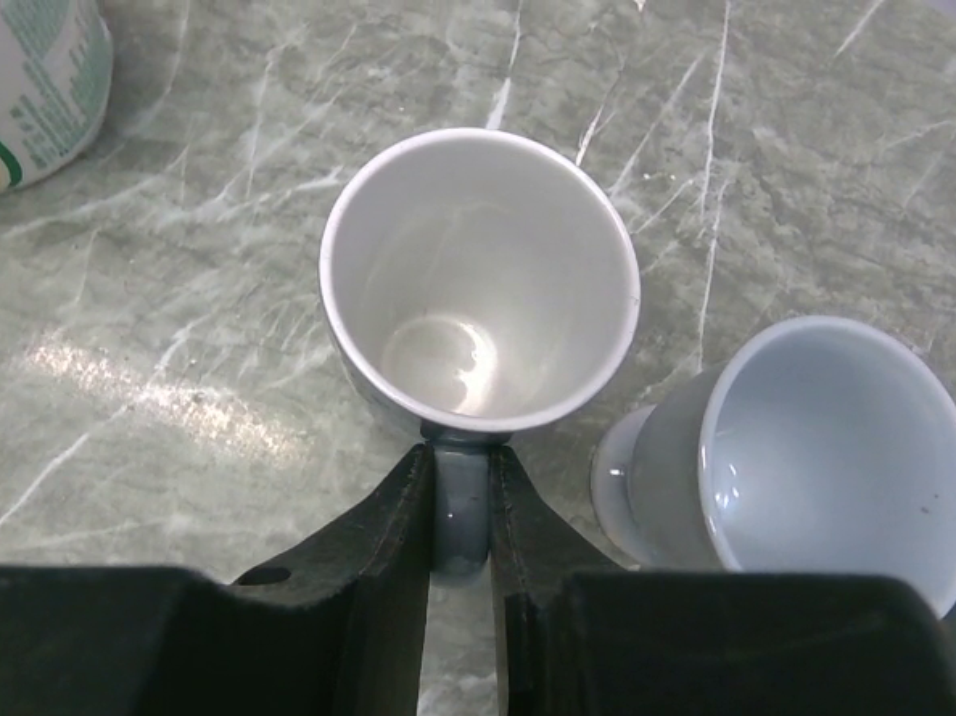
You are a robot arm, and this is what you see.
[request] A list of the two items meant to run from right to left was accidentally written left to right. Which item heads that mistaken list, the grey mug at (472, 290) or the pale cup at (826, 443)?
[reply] the grey mug
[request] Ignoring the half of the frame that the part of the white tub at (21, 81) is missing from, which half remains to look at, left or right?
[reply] left
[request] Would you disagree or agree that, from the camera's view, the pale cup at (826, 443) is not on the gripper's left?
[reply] agree
